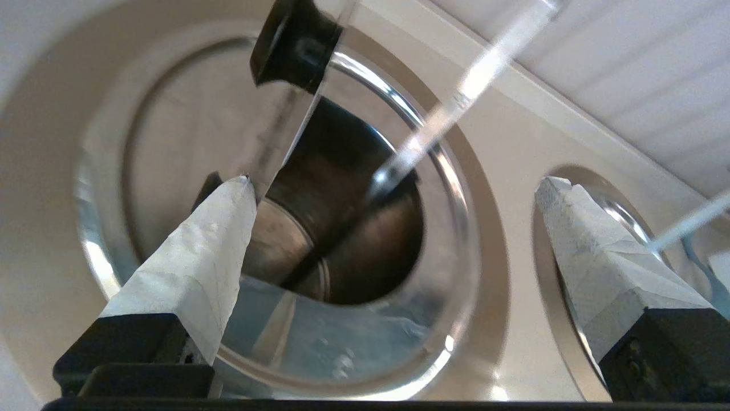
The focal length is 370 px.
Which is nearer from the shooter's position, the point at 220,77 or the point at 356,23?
the point at 220,77

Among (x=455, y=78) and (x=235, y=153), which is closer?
(x=235, y=153)

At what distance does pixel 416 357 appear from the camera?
8.56 inches

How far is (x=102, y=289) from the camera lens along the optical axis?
0.153 m

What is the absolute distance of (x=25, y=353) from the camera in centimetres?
13.5

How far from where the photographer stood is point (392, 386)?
19.9 centimetres

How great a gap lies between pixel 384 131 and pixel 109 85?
6.69 inches

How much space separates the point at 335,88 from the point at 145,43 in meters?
0.119

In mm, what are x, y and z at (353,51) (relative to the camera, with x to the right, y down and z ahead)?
(-10, -124, 287)

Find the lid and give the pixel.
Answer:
(284, 125)

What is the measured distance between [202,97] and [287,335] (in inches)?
5.60

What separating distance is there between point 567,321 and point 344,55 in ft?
0.947

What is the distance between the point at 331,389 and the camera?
0.181m

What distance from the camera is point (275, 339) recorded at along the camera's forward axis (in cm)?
18.1

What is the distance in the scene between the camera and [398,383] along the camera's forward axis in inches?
7.97

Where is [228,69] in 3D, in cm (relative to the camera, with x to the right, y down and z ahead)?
(-8.5, -8.7, 22.9)

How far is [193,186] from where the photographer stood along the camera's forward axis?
192 mm

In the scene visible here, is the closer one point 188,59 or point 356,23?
point 188,59
